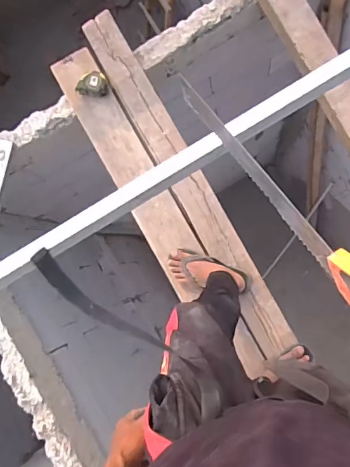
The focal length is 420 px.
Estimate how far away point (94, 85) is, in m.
1.402
